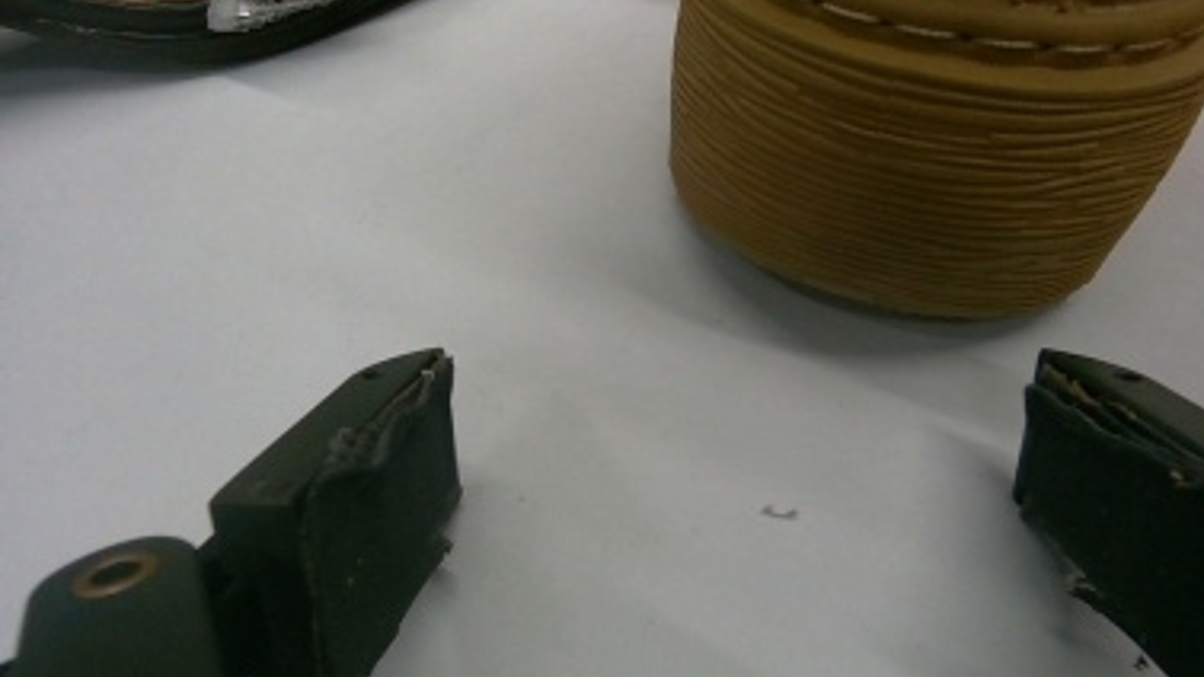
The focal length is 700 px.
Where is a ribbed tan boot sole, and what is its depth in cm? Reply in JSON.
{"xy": [927, 135], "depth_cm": 8.9}
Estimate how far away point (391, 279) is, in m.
0.128
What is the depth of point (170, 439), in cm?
10.8
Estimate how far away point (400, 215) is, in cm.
13.9
